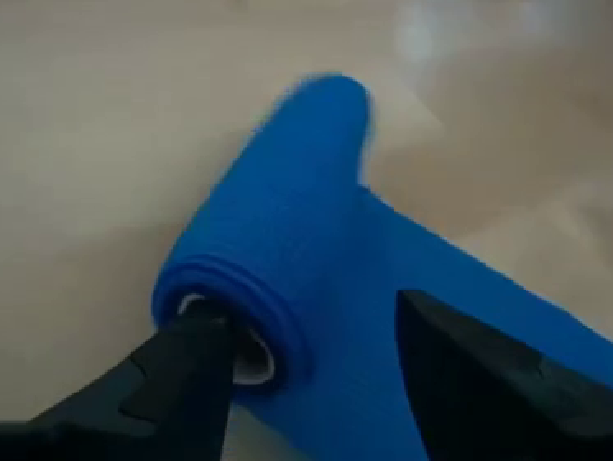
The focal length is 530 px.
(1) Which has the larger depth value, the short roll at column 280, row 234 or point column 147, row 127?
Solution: Point column 147, row 127.
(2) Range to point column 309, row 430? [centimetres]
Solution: 14.2 cm.
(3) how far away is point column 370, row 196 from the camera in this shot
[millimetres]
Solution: 205 mm.
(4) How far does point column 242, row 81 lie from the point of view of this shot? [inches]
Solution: 8.6 in.
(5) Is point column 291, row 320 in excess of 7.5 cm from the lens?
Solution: Yes.
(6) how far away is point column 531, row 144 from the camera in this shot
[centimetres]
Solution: 27.7 cm.
